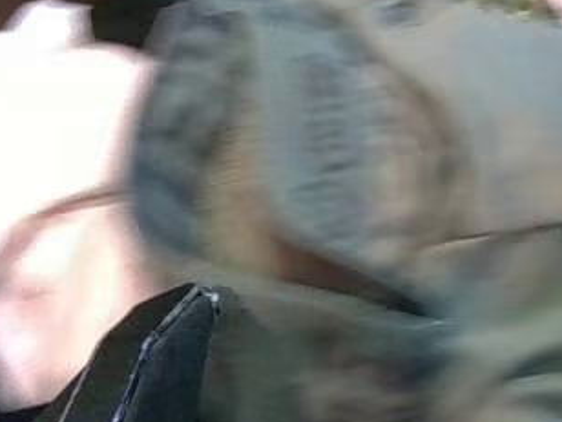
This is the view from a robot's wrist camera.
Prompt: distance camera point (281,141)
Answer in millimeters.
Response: 176 mm

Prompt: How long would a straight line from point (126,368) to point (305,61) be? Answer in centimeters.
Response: 13 cm

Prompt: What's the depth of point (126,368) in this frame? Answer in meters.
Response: 0.09 m

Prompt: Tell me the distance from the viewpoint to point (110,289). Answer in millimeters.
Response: 165 mm

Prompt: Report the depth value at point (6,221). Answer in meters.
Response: 0.18 m

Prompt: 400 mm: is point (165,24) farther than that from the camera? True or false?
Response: false

